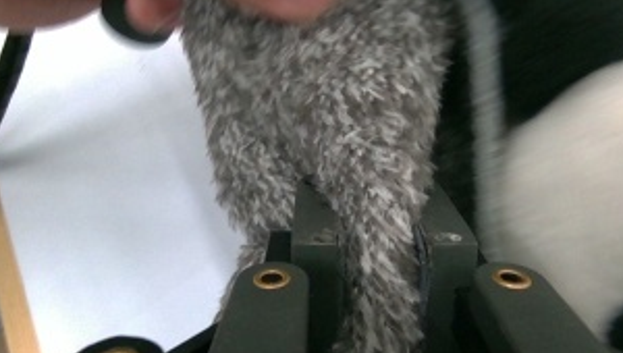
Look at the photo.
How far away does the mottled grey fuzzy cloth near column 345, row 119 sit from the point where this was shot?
8.6 centimeters.
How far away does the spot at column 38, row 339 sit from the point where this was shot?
20.2 centimeters.
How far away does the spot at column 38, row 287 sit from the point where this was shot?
21.4 centimeters.
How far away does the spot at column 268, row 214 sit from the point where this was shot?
9.6 centimeters.
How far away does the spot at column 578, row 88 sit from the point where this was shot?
9.8 centimeters.
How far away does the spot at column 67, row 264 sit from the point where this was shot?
21.7 centimeters.
